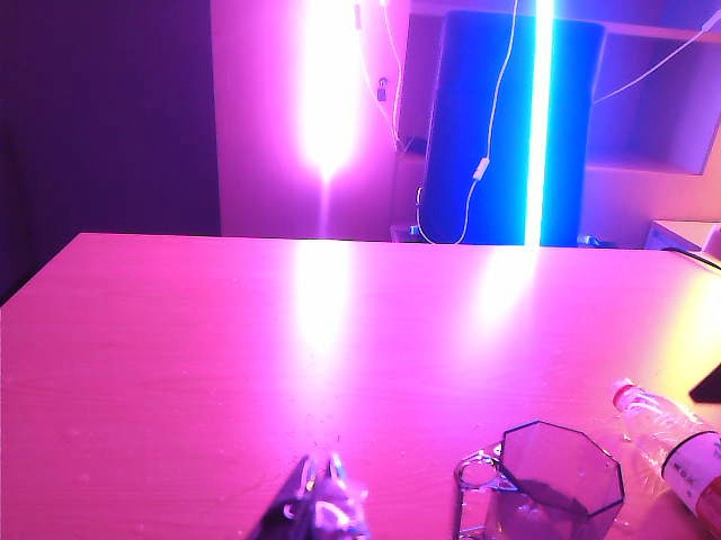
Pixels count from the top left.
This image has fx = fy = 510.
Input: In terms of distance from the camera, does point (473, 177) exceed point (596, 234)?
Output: Nope.
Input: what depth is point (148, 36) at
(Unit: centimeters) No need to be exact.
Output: 157 cm.
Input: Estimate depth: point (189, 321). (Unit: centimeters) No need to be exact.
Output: 65 cm.
